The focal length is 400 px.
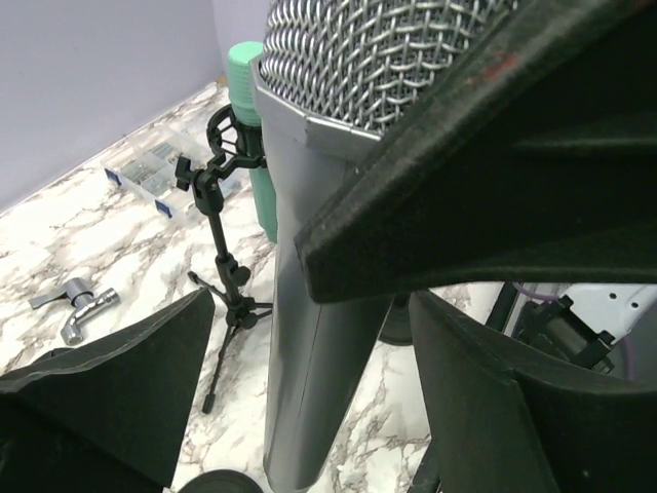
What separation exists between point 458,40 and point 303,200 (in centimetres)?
3.7

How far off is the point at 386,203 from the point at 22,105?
2.425 feet

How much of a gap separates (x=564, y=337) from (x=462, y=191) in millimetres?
426

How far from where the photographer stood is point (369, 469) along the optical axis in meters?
0.441

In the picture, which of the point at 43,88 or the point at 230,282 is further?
the point at 43,88

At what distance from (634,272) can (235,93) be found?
1.050 feet

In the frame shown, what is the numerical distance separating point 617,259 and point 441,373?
58mm

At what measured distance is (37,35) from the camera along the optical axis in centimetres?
56.5

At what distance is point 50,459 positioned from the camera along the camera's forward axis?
6.2cm

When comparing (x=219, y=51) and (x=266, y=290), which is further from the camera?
(x=219, y=51)

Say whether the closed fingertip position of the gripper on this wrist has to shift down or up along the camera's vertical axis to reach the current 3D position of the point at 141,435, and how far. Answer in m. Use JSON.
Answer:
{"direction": "down", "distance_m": 0.024}

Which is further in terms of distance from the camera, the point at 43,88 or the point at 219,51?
the point at 219,51

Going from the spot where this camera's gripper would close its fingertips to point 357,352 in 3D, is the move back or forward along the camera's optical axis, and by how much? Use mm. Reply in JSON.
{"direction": "back", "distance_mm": 49}

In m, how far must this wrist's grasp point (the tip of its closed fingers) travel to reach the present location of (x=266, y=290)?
0.432

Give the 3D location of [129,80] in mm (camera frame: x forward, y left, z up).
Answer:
(718, 363, 308)

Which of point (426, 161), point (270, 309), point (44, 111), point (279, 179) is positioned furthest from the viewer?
point (44, 111)

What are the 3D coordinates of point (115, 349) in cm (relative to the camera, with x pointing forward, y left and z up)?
(9.0, 4.9, -2.2)

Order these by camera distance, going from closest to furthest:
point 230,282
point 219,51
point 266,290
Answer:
point 230,282 → point 266,290 → point 219,51

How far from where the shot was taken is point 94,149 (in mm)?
722

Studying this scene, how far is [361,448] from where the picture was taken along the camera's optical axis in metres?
0.454

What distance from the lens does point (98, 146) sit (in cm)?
72.6

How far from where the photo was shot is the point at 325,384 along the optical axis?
4.24 inches

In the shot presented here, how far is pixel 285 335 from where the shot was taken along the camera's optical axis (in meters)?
0.103

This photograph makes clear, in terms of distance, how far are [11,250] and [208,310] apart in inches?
24.10

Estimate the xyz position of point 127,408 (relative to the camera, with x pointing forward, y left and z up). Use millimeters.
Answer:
(85, 44, -34)

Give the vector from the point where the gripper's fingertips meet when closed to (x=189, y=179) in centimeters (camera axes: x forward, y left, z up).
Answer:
(17.4, 10.8, 7.7)

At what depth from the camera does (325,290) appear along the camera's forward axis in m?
0.065
